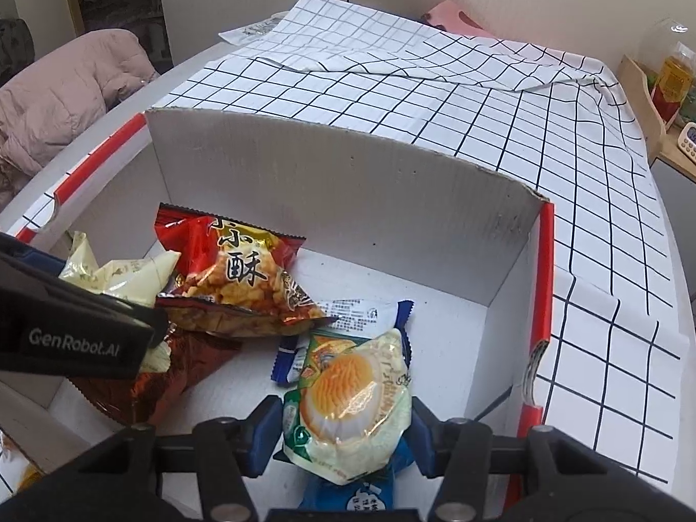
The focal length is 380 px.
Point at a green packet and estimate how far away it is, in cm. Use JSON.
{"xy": [345, 415], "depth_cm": 12.3}
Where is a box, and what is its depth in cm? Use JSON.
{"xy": [396, 221], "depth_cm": 24.0}
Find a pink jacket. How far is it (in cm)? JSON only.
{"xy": [72, 86], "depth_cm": 63.9}
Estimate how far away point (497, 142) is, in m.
0.399
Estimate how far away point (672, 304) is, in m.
0.284
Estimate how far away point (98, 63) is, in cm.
67.7
